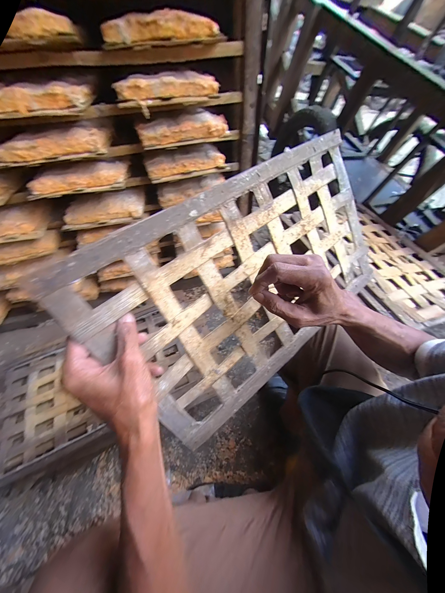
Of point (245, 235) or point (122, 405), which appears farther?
point (245, 235)

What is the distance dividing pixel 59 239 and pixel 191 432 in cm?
67.9

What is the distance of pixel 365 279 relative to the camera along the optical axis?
1.560 ft

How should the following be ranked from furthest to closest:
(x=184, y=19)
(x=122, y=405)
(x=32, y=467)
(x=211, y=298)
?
1. (x=32, y=467)
2. (x=184, y=19)
3. (x=211, y=298)
4. (x=122, y=405)

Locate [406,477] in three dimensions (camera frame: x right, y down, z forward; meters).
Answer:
(0.191, 0.188, 0.209)

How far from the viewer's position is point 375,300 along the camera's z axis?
0.55 m

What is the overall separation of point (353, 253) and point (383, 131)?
4.249 ft

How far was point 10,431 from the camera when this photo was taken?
0.56 meters

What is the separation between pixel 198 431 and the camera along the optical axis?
32.3 centimetres

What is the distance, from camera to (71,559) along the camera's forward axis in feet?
0.74

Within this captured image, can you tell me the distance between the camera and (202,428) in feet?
1.07

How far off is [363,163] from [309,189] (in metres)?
1.31

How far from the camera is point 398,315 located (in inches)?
20.80

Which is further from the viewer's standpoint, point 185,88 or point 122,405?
point 185,88

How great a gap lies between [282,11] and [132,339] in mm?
1701

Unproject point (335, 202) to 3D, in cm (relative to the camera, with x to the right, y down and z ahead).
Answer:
(22.8, -19.0, 40.5)

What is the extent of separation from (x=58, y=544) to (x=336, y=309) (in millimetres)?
868

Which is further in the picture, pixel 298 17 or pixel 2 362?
pixel 298 17

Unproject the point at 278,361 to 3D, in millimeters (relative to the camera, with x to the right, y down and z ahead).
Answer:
(106, 122, 379)

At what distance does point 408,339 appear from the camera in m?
0.33

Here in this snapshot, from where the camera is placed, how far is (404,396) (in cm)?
28.4

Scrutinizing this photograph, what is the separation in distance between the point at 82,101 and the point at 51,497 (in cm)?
100.5

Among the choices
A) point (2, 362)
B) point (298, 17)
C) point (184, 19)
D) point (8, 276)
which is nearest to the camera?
point (184, 19)
